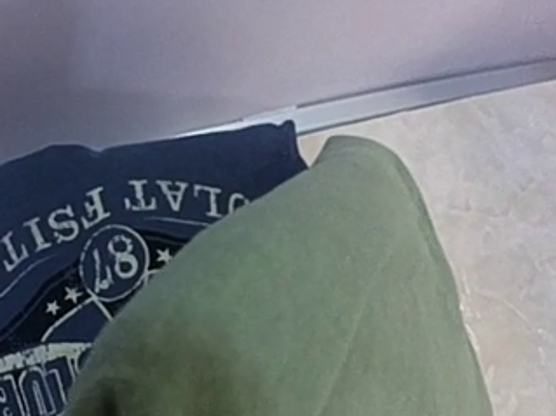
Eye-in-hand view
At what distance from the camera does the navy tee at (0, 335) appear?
26.1 cm.
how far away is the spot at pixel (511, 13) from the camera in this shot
43.3 cm.
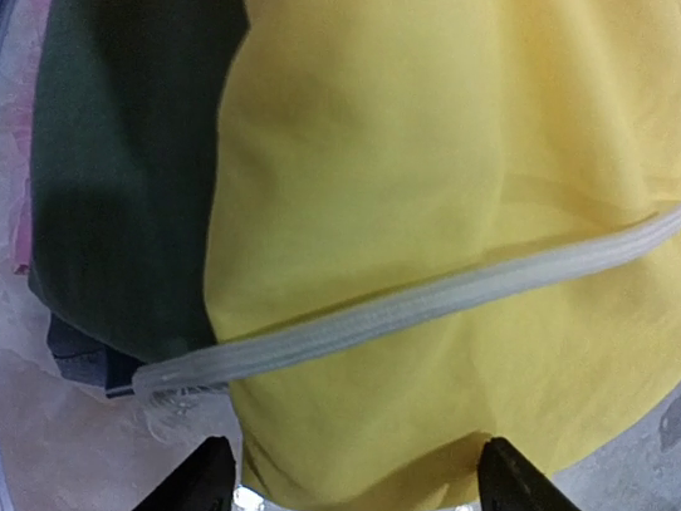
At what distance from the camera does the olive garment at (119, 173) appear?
10.1 cm.
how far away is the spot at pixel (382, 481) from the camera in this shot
8.9 cm.
